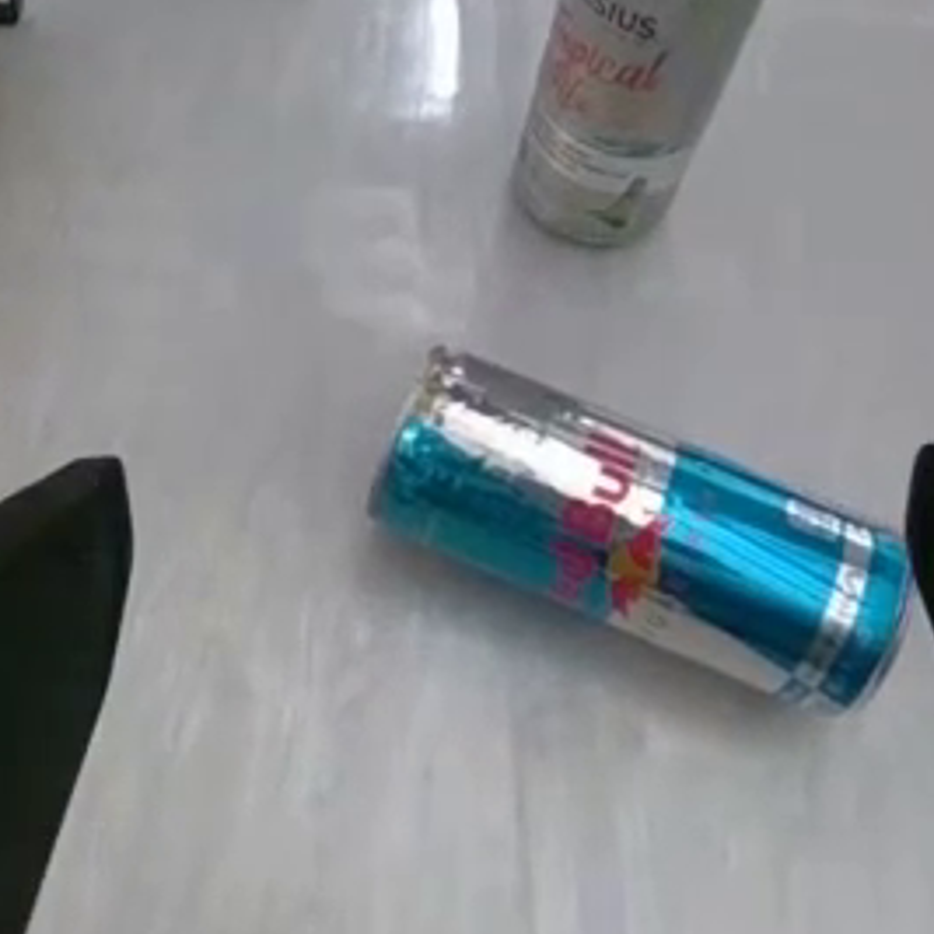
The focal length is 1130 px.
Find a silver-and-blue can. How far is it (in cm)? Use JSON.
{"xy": [536, 487], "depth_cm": 29.2}
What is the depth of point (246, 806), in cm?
28.7
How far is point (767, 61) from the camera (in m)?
0.468
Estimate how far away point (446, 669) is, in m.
0.312
